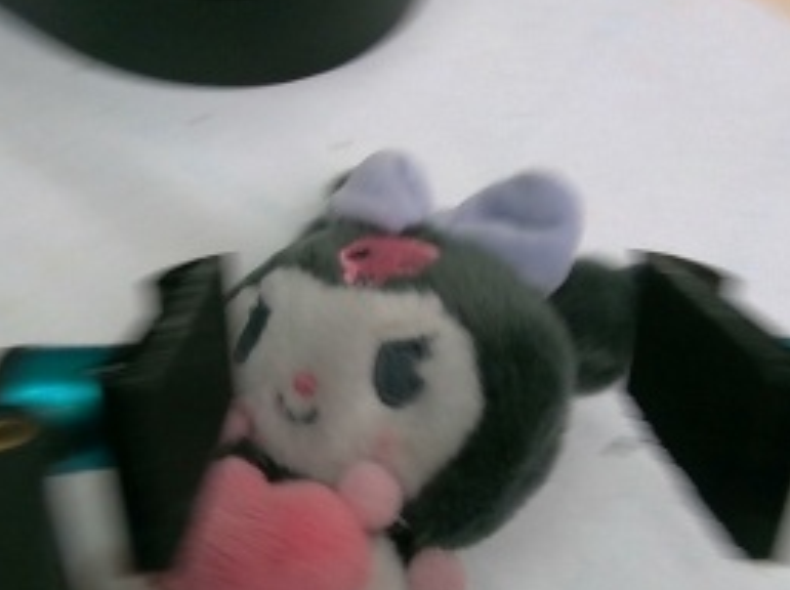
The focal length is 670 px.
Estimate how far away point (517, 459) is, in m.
0.098
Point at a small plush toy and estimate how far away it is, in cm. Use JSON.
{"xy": [388, 385], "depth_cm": 9.5}
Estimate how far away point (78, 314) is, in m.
0.154
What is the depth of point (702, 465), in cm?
9.1
